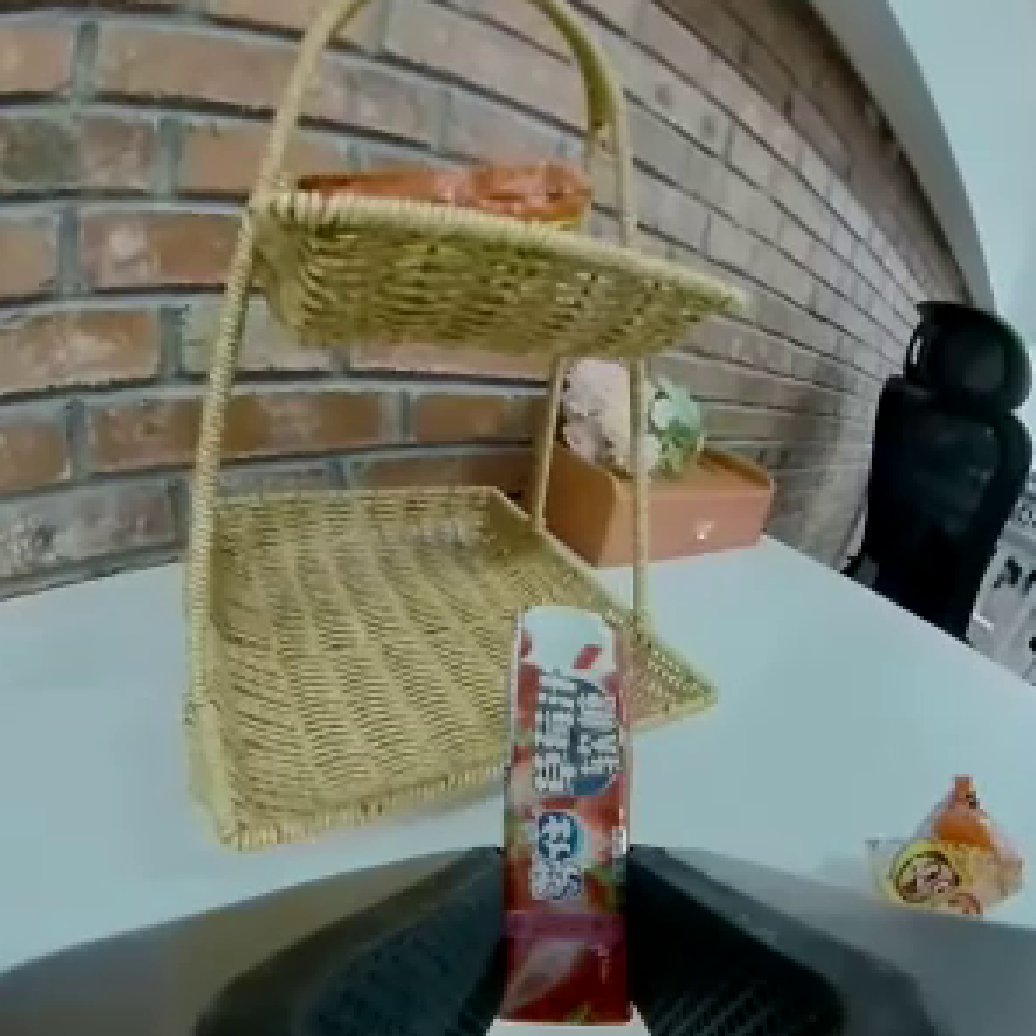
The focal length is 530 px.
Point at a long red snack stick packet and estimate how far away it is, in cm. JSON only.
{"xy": [568, 806], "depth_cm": 10.5}
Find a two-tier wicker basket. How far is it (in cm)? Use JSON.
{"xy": [421, 631], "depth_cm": 30.4}
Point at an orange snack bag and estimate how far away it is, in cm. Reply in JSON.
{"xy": [953, 855], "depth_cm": 18.5}
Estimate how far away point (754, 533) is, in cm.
58.3
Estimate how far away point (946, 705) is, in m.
0.380
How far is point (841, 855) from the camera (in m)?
0.239
